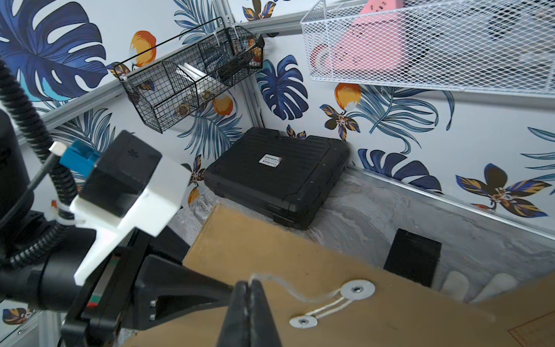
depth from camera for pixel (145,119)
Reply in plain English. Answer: It's roughly 62.8 cm from the lens.
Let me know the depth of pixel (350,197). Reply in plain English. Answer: About 67.4 cm from the camera.
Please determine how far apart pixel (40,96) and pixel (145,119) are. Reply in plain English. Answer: I'd say 22.0 cm.
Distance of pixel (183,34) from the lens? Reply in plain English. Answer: Estimated at 66.8 cm.
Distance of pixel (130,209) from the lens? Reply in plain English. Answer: That's 12.7 cm.
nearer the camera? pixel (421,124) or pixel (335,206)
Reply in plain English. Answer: Pixel (421,124) is closer to the camera.
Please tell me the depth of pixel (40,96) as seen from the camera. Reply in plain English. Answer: Roughly 48.6 cm.
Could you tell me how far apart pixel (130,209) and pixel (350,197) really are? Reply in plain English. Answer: ~60.7 cm
